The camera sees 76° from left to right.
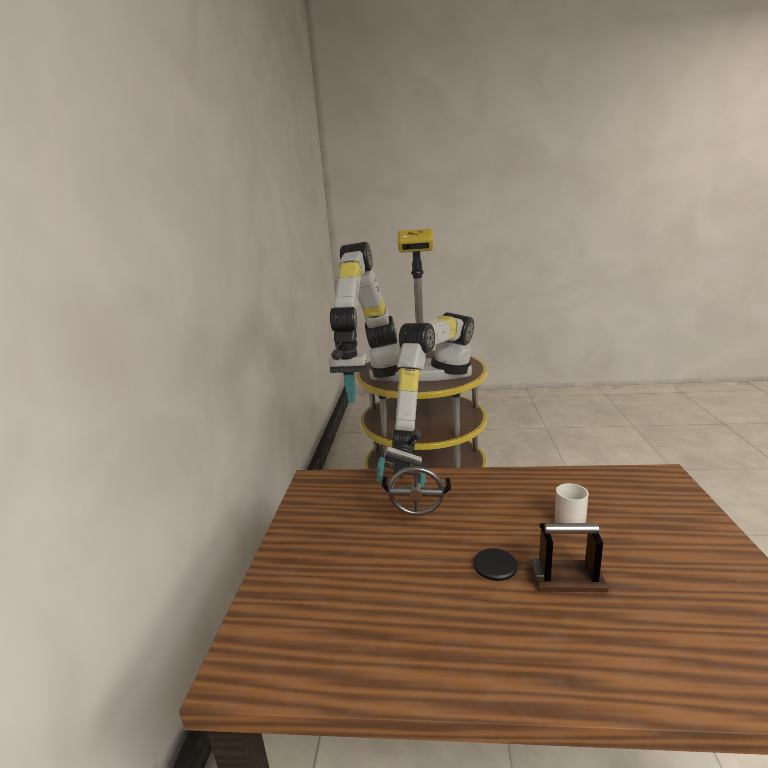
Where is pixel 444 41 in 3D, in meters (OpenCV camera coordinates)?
(0.424, -2.399, 3.406)

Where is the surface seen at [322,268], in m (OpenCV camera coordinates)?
(-0.462, -0.867, 3.651)

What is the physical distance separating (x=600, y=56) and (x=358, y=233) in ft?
6.81

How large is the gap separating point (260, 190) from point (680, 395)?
3495mm

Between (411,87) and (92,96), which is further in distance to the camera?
(411,87)

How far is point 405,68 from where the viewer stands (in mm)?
3483

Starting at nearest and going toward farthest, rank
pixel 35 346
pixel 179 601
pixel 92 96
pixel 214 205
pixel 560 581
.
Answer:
pixel 35 346 → pixel 560 581 → pixel 92 96 → pixel 179 601 → pixel 214 205

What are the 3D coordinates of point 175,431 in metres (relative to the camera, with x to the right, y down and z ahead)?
(-0.650, 0.148, 1.517)

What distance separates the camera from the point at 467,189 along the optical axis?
12.237 feet

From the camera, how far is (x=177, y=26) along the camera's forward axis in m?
1.61

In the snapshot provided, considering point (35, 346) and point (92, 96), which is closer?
point (35, 346)

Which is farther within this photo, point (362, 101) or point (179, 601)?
point (362, 101)

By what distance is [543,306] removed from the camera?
157.21 inches

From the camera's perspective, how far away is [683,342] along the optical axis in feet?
13.12

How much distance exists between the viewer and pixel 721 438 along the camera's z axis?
3.20 metres

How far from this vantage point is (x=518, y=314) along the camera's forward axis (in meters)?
4.03

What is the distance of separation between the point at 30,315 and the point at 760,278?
4.64m

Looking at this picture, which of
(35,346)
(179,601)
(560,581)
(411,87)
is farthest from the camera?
(411,87)

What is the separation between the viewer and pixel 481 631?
3.292 ft

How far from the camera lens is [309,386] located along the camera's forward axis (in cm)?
315.7

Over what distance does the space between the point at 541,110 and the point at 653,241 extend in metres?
1.31

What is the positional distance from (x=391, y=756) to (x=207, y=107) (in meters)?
2.31

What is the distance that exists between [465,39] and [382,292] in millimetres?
1864
